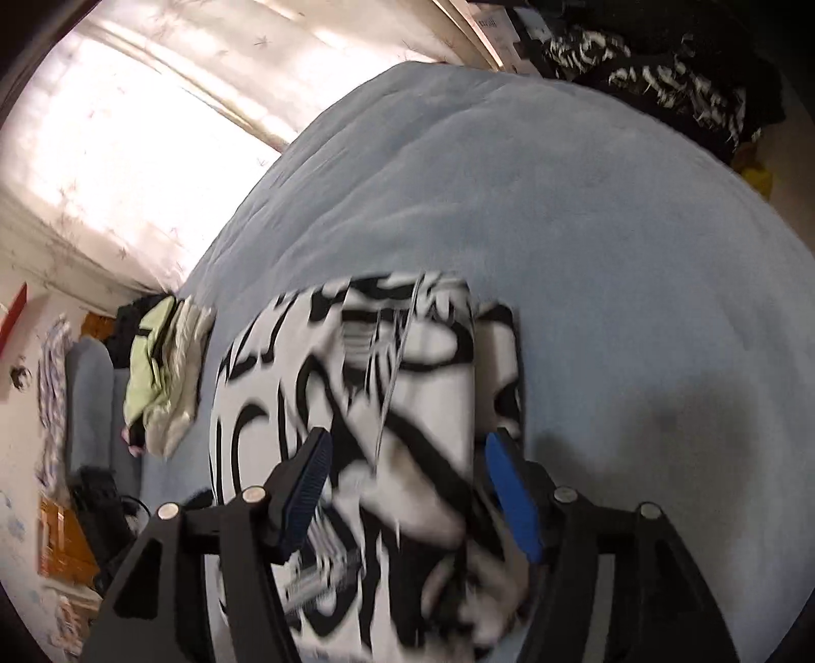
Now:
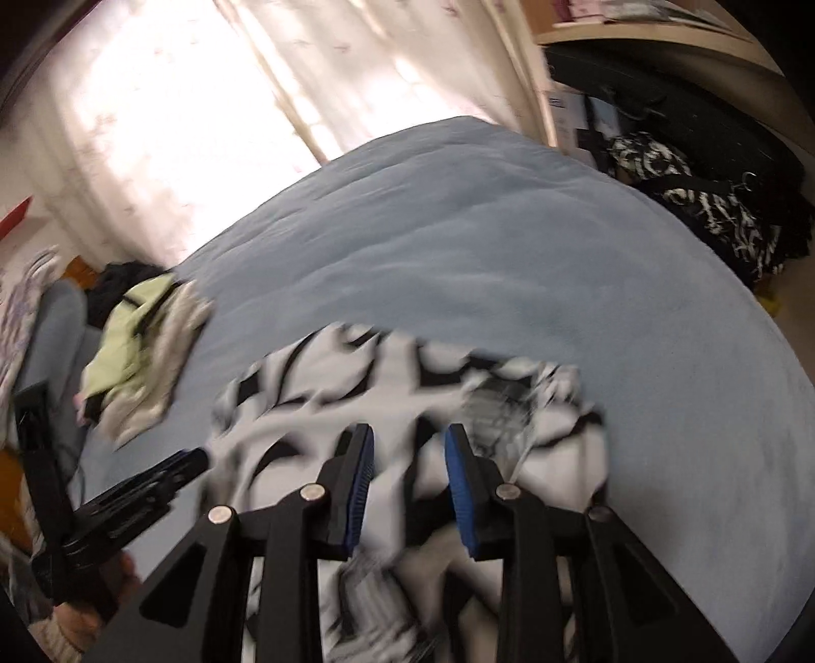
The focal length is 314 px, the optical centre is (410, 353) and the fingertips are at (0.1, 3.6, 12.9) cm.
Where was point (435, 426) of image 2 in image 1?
[320, 361]
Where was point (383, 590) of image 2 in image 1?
[326, 524]
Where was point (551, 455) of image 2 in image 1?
[430, 376]
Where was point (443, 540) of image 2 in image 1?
[348, 479]
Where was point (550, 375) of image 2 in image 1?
[431, 283]
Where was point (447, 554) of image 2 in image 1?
[356, 492]
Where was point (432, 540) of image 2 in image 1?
[341, 480]
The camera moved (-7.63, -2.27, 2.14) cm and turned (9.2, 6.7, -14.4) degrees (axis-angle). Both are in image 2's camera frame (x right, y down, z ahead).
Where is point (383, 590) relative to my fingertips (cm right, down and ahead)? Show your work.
Match in image 1: (326, 524)
Lens distortion: too large to triangulate
Depth ≈ 12.0 cm
Right of the camera ≈ -1.3 cm
Down from the camera ≈ 11.5 cm
Offset = (right, down, depth) − fingertips = (-1.3, 11.5, 12.0) − (0.1, 3.6, 12.9) = (-1.4, 7.9, -0.9) cm
Between the fingers? no
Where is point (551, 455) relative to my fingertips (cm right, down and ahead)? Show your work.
Match in image 1: (430, 376)
Lens distortion: too large to triangulate
Depth ≈ 13.9 cm
Right of the camera ≈ 7.0 cm
Down from the camera ≈ 5.1 cm
Offset = (right, down, depth) − fingertips = (7.0, 5.1, 13.9) − (0.1, 3.6, 12.9) = (6.9, 1.5, 1.0) cm
Between the fingers? no
